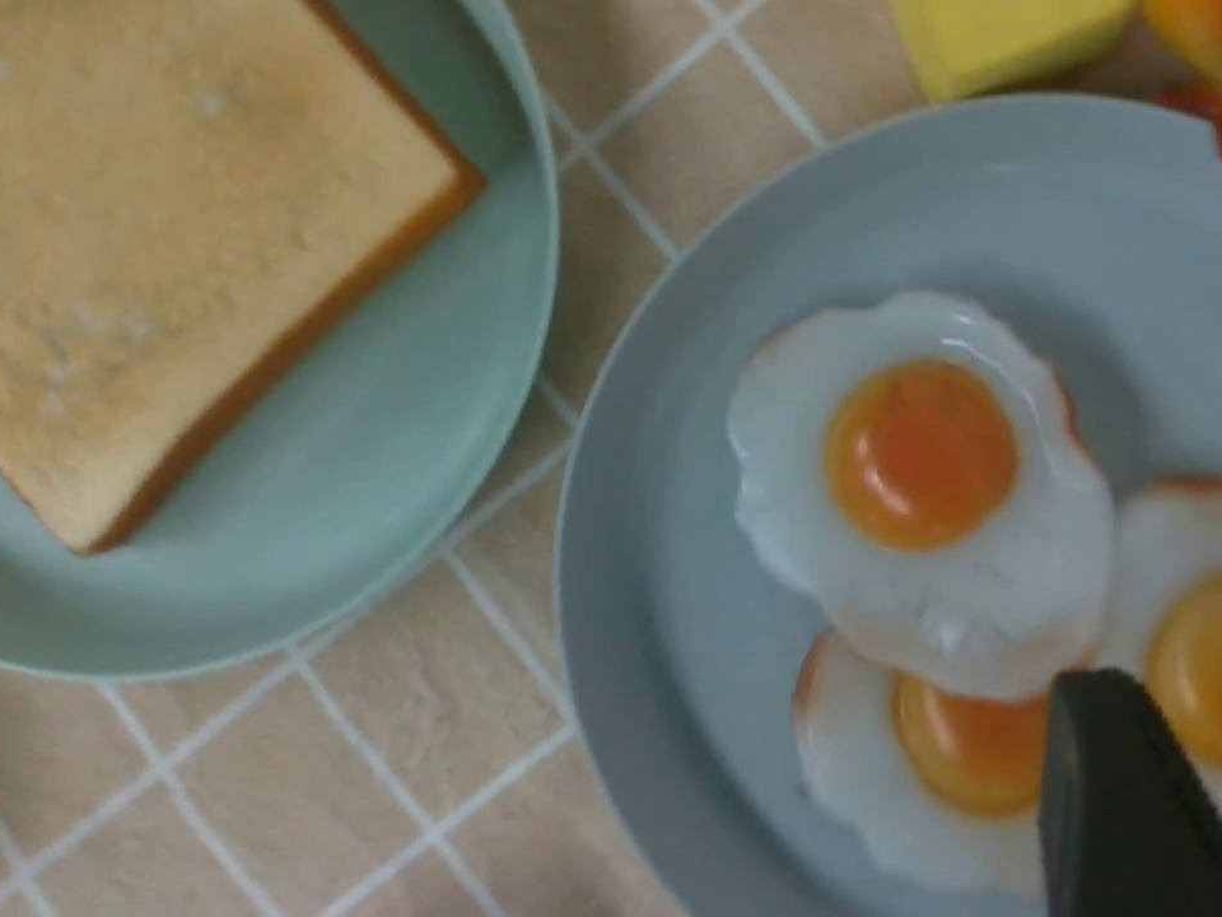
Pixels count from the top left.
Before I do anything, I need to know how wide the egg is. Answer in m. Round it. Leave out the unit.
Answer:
0.09
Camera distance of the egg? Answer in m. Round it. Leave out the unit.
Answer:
0.23
